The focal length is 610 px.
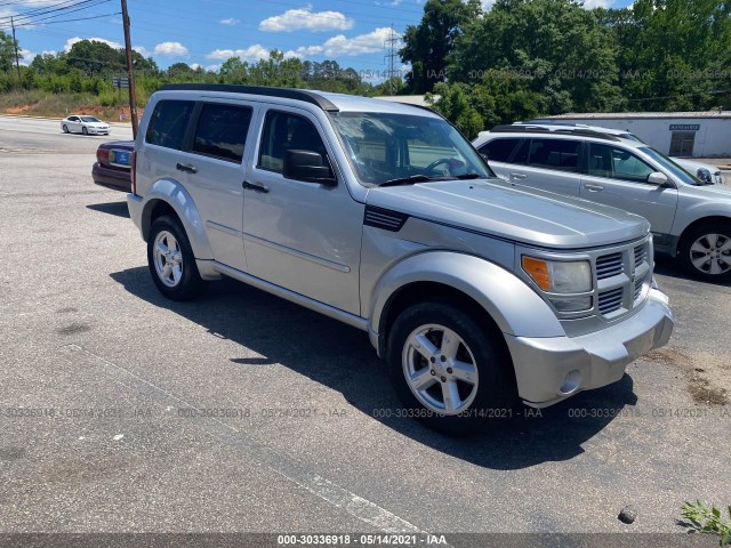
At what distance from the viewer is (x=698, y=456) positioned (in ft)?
12.1

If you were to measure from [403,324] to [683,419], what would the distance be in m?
2.07

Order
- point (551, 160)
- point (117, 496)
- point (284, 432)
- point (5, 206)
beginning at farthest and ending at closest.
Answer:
point (5, 206), point (551, 160), point (284, 432), point (117, 496)

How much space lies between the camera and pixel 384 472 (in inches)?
132

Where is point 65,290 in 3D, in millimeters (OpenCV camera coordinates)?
(-3050, 168, 6219)

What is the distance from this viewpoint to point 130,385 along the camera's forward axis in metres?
4.20

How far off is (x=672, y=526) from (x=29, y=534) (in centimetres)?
303

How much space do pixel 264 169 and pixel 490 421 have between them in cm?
262

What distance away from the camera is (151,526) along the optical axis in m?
2.81

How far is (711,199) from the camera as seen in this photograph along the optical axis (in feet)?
25.4

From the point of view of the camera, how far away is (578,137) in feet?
28.5

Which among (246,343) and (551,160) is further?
(551,160)

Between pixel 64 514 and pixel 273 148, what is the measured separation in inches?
117

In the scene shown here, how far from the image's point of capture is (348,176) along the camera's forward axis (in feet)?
13.9

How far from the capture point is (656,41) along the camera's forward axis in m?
63.1

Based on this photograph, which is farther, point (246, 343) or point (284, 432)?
point (246, 343)

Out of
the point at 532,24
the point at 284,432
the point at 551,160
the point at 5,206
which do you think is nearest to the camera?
the point at 284,432

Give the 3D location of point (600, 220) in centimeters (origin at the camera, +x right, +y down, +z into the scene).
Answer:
(150, -34, 391)

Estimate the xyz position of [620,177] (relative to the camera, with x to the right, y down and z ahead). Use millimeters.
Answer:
(3507, -1326, 8398)

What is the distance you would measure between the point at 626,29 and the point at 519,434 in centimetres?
7478

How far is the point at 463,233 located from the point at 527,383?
3.07ft

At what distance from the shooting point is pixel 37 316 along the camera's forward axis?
17.9ft

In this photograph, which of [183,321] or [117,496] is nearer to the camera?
[117,496]
